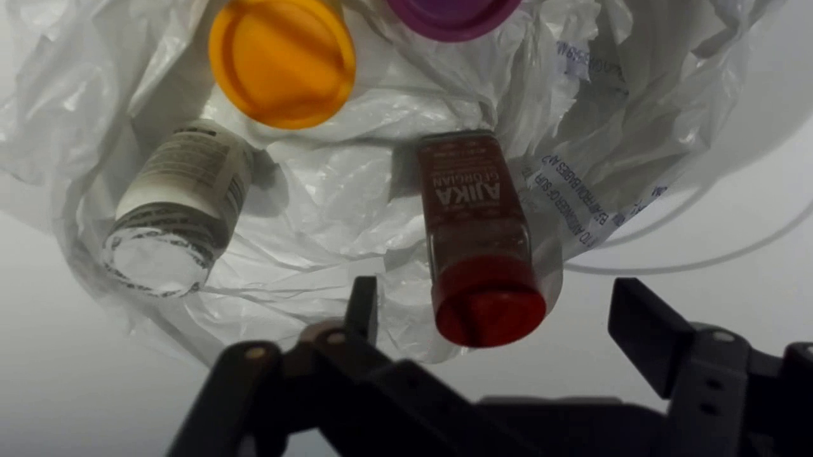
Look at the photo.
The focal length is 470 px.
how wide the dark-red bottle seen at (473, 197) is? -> 43 millimeters.
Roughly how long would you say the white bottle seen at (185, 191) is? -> 86 millimeters.
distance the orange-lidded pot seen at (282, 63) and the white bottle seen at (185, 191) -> 68 millimeters.
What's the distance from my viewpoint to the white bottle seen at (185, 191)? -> 190 millimeters.
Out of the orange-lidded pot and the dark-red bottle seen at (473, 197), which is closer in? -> The orange-lidded pot.
